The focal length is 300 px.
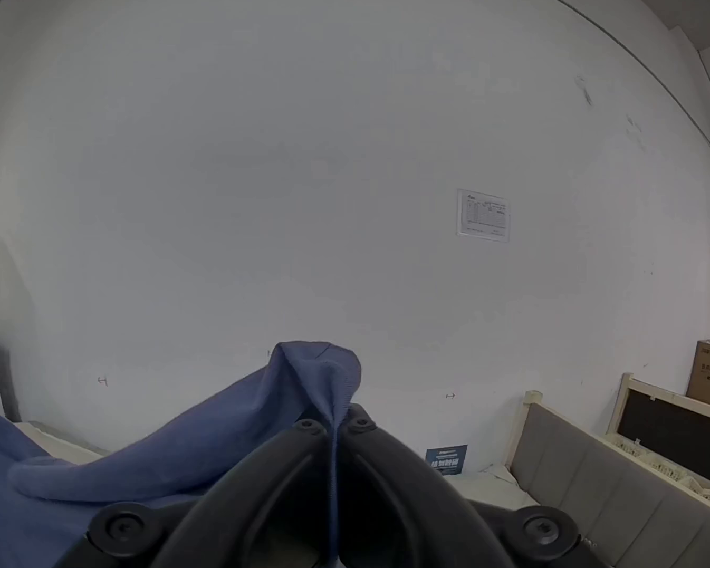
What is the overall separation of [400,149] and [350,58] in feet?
1.328

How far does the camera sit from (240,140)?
840 mm

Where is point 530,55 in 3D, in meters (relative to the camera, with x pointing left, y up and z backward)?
(-0.876, 1.099, -1.014)

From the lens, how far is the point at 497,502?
0.765 metres

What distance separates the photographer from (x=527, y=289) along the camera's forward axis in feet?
3.377

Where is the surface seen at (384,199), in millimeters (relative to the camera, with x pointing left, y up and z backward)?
(-96, 267, -924)

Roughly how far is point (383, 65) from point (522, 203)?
0.730 metres

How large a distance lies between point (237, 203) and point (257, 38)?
26.25 inches

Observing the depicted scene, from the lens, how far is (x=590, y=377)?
112.8 cm

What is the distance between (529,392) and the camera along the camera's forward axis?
39.29 inches

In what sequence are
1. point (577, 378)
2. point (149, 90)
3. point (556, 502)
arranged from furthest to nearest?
1. point (577, 378)
2. point (149, 90)
3. point (556, 502)

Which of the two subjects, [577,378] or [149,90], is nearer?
[149,90]

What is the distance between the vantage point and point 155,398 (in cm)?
81.9

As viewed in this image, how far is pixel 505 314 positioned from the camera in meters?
1.015

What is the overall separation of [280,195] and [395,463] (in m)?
0.892

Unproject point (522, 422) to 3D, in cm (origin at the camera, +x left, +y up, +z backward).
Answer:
(-65.4, -53.1, -96.9)

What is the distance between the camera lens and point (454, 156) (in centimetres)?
96.0

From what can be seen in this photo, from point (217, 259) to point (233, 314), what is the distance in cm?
17.6

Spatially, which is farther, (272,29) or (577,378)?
(577,378)

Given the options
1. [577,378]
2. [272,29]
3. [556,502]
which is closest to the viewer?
[556,502]

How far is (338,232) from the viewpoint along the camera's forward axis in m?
0.904

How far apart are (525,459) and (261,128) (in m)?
1.475
